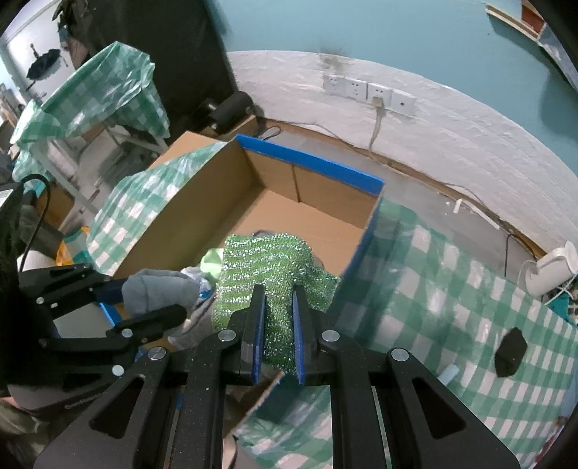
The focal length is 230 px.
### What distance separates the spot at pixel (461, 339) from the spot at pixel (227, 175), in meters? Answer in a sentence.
Taking depth into account, the spot at pixel (461, 339) and the spot at pixel (227, 175) are 0.427 meters apart.

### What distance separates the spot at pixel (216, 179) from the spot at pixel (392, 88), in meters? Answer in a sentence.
Taking depth into account, the spot at pixel (216, 179) and the spot at pixel (392, 88) are 0.648 meters apart.

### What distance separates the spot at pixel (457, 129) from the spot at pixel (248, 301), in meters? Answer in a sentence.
Taking depth into account, the spot at pixel (457, 129) and the spot at pixel (248, 301) are 0.790 meters apart.

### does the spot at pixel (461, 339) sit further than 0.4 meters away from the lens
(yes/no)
No

